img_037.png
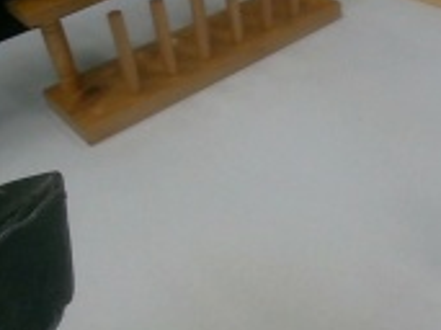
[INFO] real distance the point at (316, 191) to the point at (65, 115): 7.2 inches
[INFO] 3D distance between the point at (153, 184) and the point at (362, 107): 5.8 inches
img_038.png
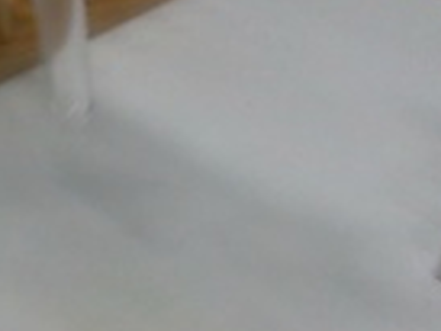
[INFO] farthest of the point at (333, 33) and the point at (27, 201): the point at (333, 33)
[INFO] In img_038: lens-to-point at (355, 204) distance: 12.3 inches
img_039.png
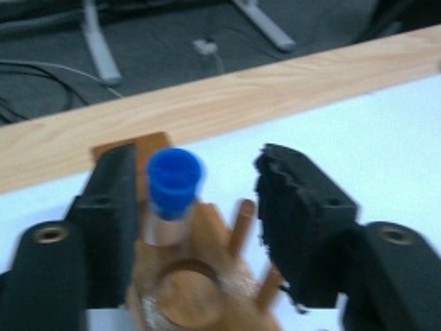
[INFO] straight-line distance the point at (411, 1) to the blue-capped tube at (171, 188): 62.6 inches
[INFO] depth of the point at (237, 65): 58.0 inches
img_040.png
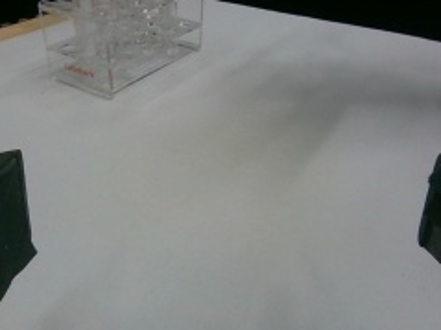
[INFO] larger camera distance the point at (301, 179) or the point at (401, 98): the point at (401, 98)
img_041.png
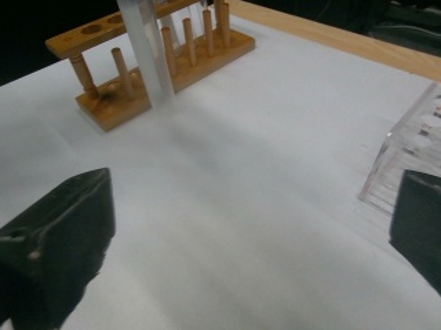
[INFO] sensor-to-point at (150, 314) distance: 7.9 inches
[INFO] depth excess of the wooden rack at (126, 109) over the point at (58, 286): 10.5 inches
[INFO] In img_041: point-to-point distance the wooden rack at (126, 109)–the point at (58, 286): 11.4 inches
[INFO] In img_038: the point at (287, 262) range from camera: 11.2 inches
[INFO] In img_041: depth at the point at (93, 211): 3.0 inches
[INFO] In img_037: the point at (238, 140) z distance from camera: 14.4 inches
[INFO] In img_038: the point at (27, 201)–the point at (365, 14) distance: 9.5 inches
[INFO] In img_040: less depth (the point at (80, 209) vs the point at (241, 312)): the point at (241, 312)
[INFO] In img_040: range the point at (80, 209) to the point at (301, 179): 5.8 inches
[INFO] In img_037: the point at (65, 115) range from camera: 15.5 inches
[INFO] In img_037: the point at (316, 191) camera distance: 12.6 inches
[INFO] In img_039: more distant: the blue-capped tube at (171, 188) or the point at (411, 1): the point at (411, 1)
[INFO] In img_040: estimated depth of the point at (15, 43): 17.7 inches
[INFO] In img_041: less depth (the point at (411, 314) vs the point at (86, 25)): the point at (411, 314)
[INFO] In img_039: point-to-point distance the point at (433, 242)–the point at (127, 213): 9.0 inches
